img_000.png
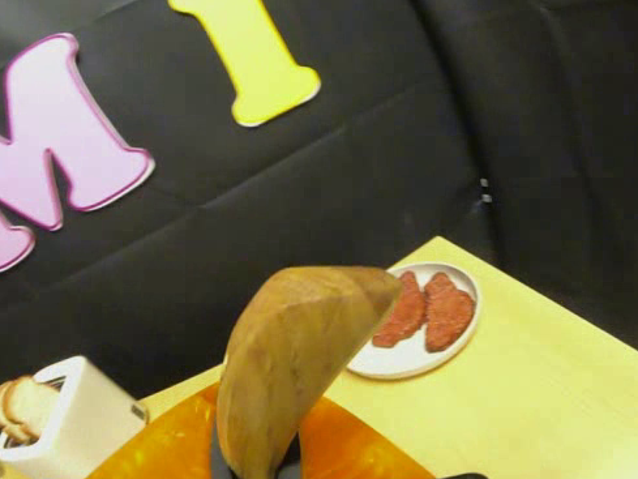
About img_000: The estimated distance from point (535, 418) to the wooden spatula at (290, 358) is 38.0 centimeters.
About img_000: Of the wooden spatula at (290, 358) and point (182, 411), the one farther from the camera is point (182, 411).
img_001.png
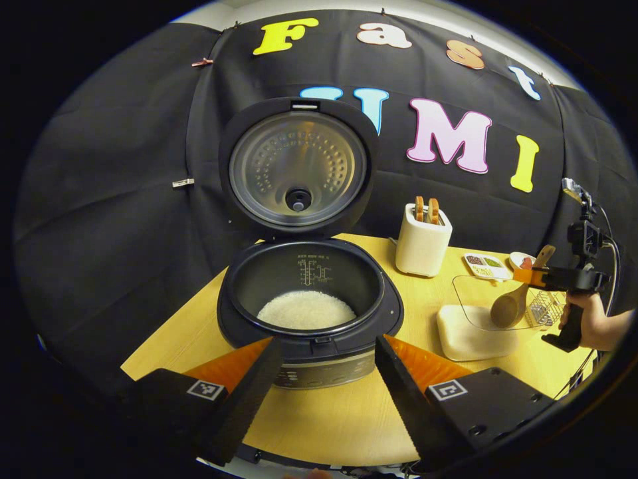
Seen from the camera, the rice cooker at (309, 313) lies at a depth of 33.6 centimeters.
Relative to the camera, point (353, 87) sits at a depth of 60.0 centimeters.
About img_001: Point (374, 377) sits 25.7 centimeters from the camera.
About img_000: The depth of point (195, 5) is 57.5 centimeters.
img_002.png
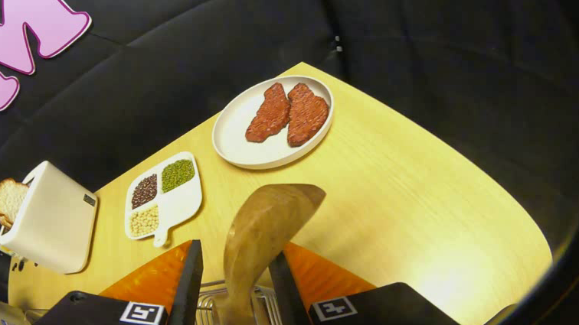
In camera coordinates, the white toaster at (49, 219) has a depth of 26.0 centimeters.
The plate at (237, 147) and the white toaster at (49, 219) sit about 36.9 centimeters from each other.
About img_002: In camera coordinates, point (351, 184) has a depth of 28.3 centimeters.
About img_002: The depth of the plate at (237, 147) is 37.6 centimeters.
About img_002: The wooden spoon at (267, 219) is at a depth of 9.4 centimeters.
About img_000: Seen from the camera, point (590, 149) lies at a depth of 65.6 centimeters.
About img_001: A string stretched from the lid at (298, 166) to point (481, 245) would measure 85.3 centimeters.
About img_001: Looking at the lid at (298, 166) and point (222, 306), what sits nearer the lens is point (222, 306).
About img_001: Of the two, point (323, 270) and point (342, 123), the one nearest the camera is point (342, 123).
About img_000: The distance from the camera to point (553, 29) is 56.1 centimeters.
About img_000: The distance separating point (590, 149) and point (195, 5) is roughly 76.8 centimeters.
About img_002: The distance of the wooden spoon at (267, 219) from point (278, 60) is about 65.6 centimeters.
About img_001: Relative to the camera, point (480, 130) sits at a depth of 53.8 centimeters.
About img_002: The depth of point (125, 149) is 54.0 centimeters.
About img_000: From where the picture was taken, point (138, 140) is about 60.8 centimeters away.
